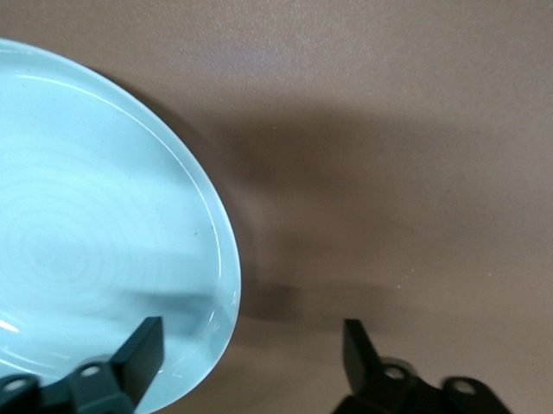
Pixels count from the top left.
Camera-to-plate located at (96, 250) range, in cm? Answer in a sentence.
I'd say 16.1 cm.
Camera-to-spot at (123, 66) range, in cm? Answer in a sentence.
I'd say 13.4 cm.
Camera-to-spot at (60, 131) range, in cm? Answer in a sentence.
I'd say 14.2 cm.
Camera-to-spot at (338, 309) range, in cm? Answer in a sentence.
I'd say 17.0 cm.
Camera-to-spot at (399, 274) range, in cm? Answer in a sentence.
I'd say 16.3 cm.
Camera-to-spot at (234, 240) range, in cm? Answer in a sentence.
I'd say 15.4 cm.
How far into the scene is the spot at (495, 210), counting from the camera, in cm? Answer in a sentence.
The spot at (495, 210) sits about 15.0 cm away.
